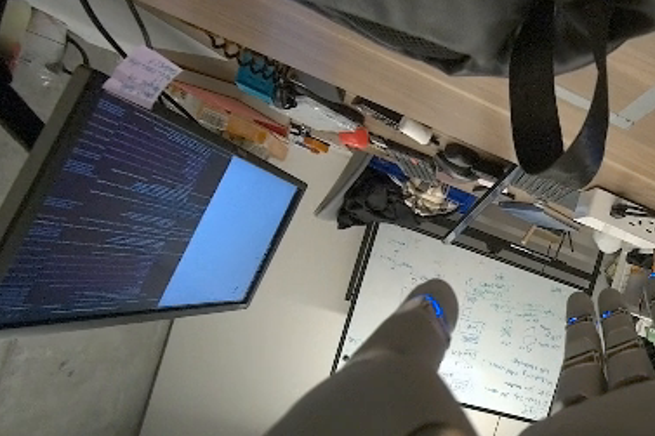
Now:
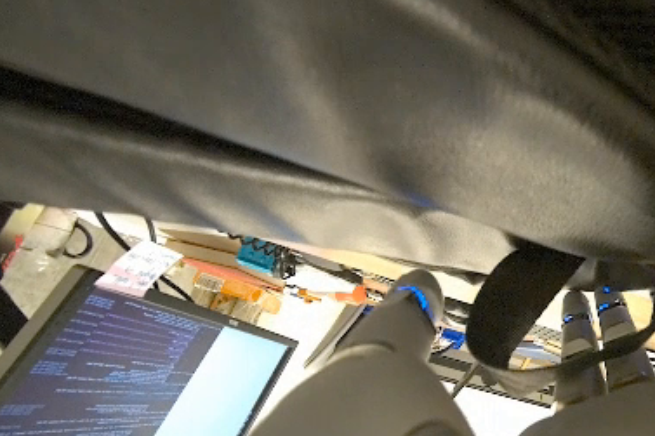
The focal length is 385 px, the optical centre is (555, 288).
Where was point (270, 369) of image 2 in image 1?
[283, 206]
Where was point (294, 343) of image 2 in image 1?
[303, 185]
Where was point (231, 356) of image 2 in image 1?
[244, 188]
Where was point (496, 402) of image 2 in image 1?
[499, 268]
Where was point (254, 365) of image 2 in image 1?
[267, 200]
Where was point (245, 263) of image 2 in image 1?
[246, 88]
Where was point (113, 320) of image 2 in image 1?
[127, 130]
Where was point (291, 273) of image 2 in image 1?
[292, 104]
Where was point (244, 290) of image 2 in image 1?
[248, 130]
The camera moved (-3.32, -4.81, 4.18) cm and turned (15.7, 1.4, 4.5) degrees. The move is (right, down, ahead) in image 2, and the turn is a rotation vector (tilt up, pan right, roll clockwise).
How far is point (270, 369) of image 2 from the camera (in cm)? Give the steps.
Same point in image 1: (283, 206)
Lens distortion: small, but non-square pixels can throw off triangulation
Estimated depth ≈ 100.2 cm
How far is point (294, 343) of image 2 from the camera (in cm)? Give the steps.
Same point in image 1: (303, 185)
Lens distortion: small, but non-square pixels can throw off triangulation
Estimated depth ≈ 106.5 cm
